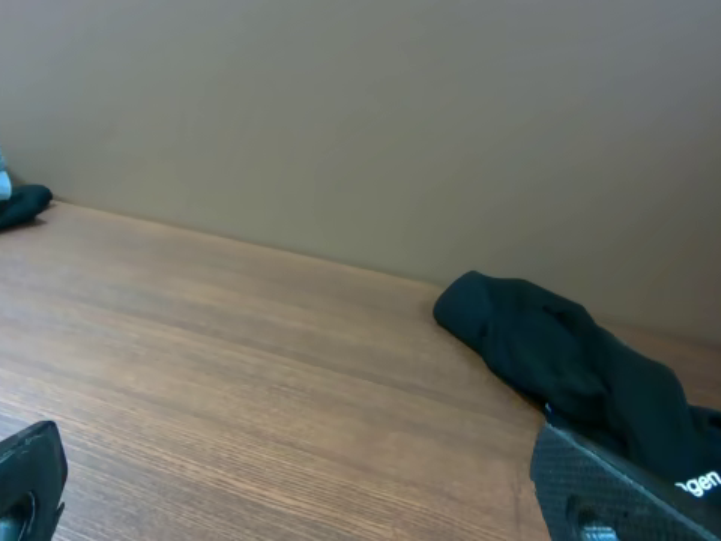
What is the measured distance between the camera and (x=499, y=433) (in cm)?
39.6

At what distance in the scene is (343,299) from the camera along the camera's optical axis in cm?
55.2

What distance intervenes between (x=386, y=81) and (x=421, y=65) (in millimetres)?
40

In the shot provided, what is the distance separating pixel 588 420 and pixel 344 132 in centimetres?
38.0

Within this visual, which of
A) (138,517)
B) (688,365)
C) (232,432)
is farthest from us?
(688,365)

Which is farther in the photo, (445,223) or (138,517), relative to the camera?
(445,223)

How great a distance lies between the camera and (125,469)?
0.295m

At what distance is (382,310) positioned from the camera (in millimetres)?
545

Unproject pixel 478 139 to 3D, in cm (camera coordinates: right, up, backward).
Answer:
(12.7, 14.4, -55.0)

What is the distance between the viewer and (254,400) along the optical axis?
37.6 centimetres

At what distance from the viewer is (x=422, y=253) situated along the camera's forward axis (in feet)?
2.035

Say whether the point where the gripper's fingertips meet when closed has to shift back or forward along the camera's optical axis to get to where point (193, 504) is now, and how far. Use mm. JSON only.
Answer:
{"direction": "forward", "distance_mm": 190}

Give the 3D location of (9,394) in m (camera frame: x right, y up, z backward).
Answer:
(-0.258, -0.091, -0.331)

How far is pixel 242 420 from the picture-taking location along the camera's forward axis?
0.355 m

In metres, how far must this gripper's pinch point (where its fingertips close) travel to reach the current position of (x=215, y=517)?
0.229

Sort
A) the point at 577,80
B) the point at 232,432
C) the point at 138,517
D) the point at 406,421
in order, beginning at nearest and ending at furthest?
the point at 138,517, the point at 232,432, the point at 406,421, the point at 577,80

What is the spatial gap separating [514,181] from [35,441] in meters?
0.551

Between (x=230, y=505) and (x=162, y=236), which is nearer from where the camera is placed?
(x=230, y=505)

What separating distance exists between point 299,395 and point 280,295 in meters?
0.169

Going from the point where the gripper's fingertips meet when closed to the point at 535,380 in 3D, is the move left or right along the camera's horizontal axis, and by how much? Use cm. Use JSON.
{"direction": "right", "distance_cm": 15.5}

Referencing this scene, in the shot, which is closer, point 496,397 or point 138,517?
point 138,517

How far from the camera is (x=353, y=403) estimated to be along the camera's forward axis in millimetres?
395

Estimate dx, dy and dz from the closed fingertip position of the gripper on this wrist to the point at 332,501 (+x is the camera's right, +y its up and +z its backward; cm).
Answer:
(-0.8, -11.1, -21.3)

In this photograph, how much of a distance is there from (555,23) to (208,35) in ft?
1.210

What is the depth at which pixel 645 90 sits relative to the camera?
1.652 ft

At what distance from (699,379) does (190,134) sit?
63.2 centimetres

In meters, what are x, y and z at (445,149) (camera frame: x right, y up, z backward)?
(0.094, 0.136, -0.560)
